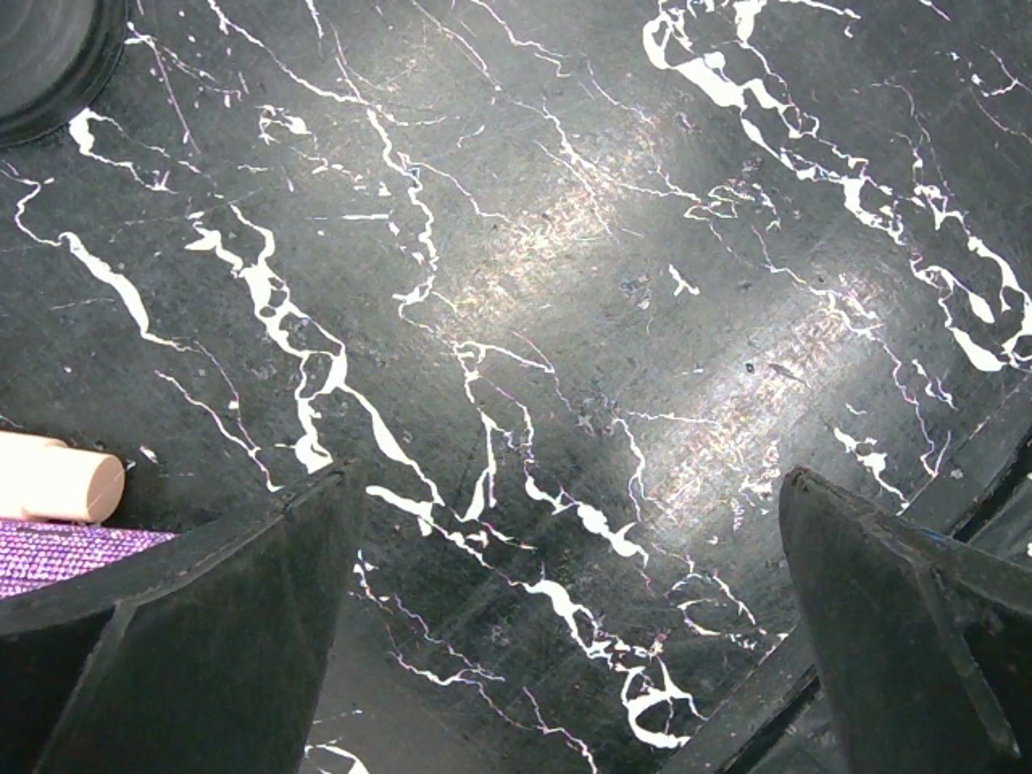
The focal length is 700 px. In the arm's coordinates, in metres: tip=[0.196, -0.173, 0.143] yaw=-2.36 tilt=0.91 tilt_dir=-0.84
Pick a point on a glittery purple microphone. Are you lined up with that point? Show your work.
Glittery purple microphone: at (7, 557)
Going straight down, the gripper lands at: (549, 449)
Offset right in the image ≈ -0.175 m
Offset up in the image ≈ -0.033 m
Image right, in the arm's axes = (cos(yaw), sin(yaw)) = (cos(-2.36), sin(-2.36)) = (-0.710, -0.704)
Image up, in the arm's axes = (-sin(yaw), cos(yaw)) = (0.704, -0.710)
Move = offset right × image right + offset up × image up = -0.175 × (-0.710, -0.704) + (-0.033) × (0.704, -0.710) = (0.101, 0.147) m
New position = tip + move = (0.196, -0.173) + (0.101, 0.147) = (0.297, -0.026) m
Length of the move = √(0.101² + 0.147²) = 0.178 m
Lined up (within 0.02 m)? 0.178 ≥ 0.02, so no
